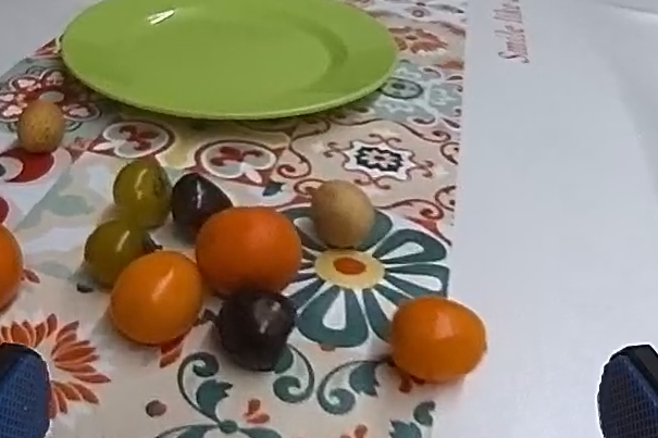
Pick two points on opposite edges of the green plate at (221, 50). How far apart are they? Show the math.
Real span ≈ 21.4 cm
Opposite edges: (61, 51), (396, 51)
Span in the image = 396 - 61 = 335 px
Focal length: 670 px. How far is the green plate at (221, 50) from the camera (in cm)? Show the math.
Distance = focal length × real span / span in the image = 670 × 21.4 / 335 = 42.8 cm
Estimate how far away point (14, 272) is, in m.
0.229
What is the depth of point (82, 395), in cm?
20.8
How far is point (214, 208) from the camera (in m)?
0.277
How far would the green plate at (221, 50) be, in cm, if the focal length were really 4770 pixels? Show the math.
Distance = focal length × real span / span in the image = 4770 × 21.4 / 335 = 304.7 cm
